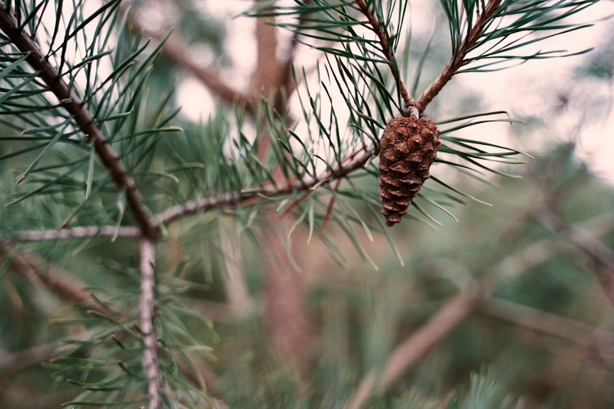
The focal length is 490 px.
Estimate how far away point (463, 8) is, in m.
0.188
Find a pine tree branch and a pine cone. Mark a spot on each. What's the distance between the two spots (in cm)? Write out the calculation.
Pine tree branch: pixel (266, 189), depth ≈ 26.9 cm
Pine cone: pixel (404, 162), depth ≈ 19.2 cm
Gap in the image plane ≈ 6.1 cm
Depth gap = 26.9 - 19.2 = 7.7 cm
Total distance = sqrt(gap in the image plane^2 + depth gap^2) = sqrt(6.1^2 + 7.7^2) = 9.8 cm
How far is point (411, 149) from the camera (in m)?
0.190
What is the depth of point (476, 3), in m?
0.183
